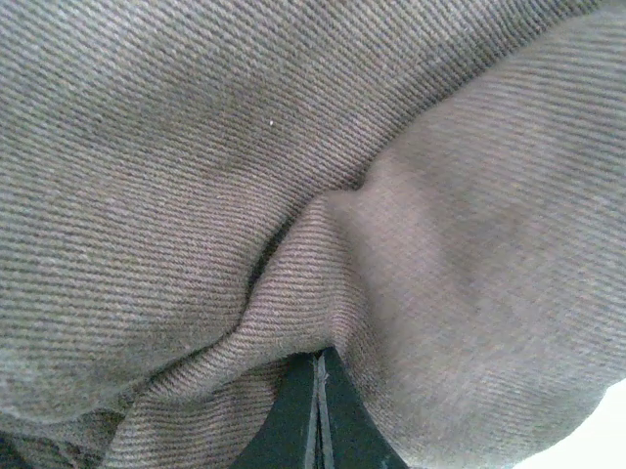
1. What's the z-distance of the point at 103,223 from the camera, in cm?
approximately 6.5cm
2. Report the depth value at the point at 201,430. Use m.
approximately 0.080m
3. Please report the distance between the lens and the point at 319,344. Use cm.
approximately 8.7cm
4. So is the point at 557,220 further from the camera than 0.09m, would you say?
no
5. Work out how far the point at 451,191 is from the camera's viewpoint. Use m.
approximately 0.076m
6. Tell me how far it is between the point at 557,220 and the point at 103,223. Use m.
approximately 0.079m
